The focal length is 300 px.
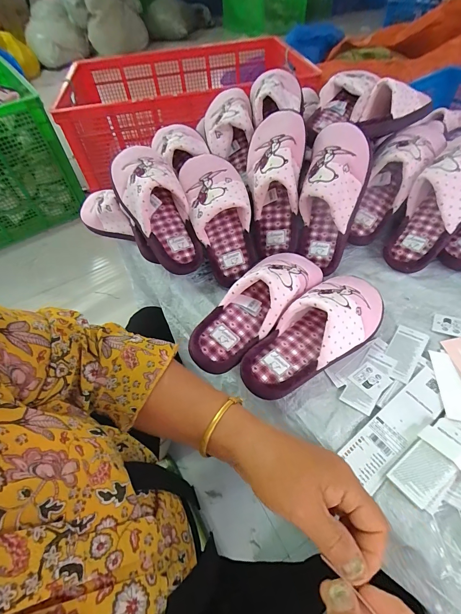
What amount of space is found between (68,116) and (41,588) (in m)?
1.273

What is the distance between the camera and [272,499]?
0.230 metres

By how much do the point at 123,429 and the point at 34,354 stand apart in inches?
4.66

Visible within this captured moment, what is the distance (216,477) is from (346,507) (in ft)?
2.166

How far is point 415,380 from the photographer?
389 millimetres

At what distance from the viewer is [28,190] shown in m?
1.315

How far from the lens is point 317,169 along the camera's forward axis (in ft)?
1.585

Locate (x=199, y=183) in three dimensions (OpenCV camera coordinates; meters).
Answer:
(-0.052, -0.210, 0.517)

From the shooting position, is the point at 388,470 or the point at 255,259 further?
the point at 255,259

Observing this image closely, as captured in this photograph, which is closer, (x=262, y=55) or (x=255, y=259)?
(x=255, y=259)

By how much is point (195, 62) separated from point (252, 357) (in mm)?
1735

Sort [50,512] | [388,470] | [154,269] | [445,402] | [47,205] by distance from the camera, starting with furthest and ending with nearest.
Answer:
[47,205] → [154,269] → [445,402] → [388,470] → [50,512]

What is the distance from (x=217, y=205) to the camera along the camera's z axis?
0.480 metres

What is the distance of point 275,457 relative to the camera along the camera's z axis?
23.3 cm

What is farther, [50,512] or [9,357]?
[9,357]

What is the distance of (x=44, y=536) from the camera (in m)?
0.181

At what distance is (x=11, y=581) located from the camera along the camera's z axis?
0.505ft

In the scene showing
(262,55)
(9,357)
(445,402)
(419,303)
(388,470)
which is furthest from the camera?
(262,55)

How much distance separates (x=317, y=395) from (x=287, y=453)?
174mm

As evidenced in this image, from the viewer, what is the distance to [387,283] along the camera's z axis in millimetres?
505

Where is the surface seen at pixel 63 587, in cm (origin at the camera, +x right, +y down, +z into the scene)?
(-9.8, 16.4, 17.8)

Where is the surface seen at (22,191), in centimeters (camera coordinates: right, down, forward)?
(-88.8, -49.4, 130.2)

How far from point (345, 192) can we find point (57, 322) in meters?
0.438
